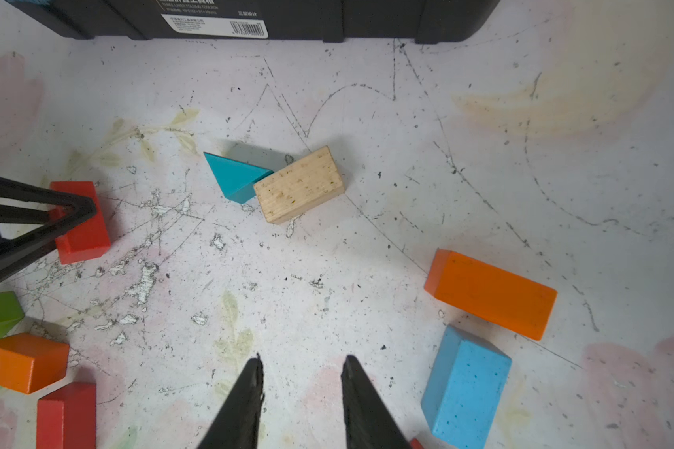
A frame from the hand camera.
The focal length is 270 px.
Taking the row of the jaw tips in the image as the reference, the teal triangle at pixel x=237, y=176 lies above it.
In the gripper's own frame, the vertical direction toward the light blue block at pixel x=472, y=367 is down.
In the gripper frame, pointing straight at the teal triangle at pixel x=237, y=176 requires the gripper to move up.
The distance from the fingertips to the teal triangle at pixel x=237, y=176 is 138mm.
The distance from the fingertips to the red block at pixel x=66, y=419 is 245mm.
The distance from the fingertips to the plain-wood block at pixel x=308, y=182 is 119mm.
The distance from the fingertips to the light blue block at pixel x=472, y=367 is 125mm.
